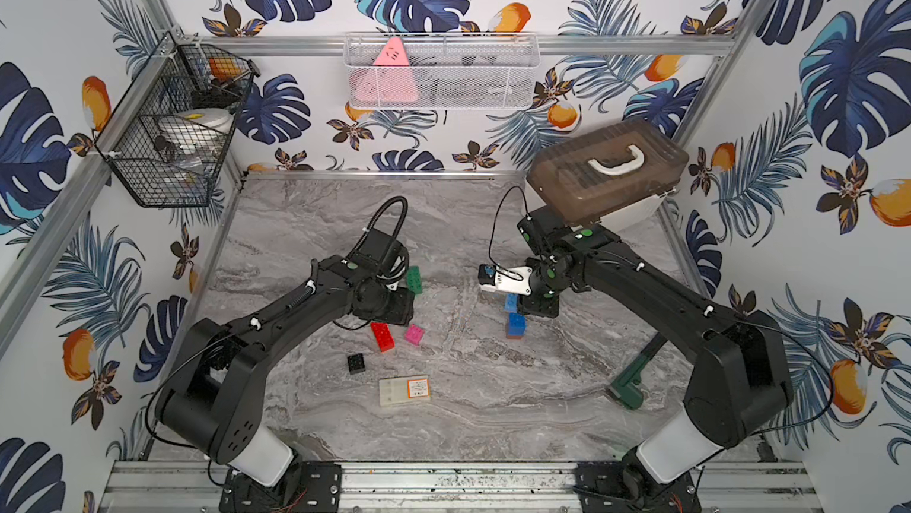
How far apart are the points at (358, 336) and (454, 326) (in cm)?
20.7
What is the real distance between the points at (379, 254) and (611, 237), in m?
0.347
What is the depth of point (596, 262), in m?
0.593
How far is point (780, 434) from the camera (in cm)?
84.5
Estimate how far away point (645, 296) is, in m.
0.535
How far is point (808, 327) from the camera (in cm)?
77.4
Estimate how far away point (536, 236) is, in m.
0.715
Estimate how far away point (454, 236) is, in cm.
112.0
